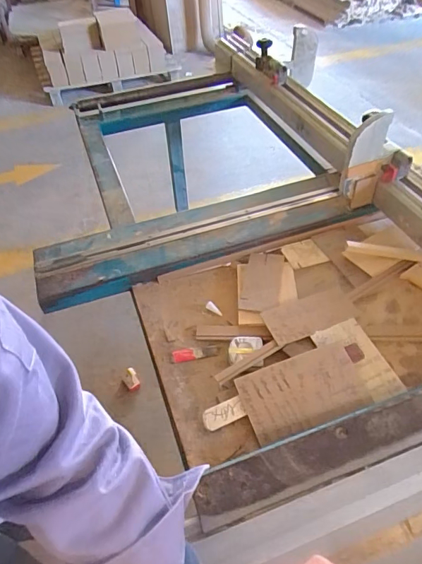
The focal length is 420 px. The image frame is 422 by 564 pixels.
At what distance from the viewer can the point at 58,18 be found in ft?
7.484

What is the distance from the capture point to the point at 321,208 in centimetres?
86.6

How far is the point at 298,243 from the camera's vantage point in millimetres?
822

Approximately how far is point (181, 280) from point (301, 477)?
401mm

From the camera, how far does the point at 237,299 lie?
0.733 metres

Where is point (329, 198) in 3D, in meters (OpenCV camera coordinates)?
(0.252, -0.177, 0.885)

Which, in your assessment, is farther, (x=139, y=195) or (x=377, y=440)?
(x=139, y=195)

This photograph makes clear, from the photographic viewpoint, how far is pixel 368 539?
457mm

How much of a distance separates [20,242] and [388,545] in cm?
192.7

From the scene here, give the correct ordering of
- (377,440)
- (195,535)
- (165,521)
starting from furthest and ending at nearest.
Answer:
(377,440) → (195,535) → (165,521)

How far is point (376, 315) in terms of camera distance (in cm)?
69.8

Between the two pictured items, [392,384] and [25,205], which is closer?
[392,384]

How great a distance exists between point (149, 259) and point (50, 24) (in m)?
2.206

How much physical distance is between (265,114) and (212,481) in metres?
0.992

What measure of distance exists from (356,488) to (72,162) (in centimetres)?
219.8

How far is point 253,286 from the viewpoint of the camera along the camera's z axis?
74.5cm

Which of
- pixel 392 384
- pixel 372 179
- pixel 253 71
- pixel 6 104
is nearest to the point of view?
pixel 392 384

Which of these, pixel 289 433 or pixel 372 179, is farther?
pixel 372 179

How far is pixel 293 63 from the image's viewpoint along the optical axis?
1.169 m

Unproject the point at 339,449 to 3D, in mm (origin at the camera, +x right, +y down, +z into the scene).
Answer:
(160, 208, 522)

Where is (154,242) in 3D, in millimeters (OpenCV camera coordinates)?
(-108, -75, 804)

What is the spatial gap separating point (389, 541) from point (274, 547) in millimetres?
125

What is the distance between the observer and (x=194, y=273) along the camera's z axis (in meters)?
0.788
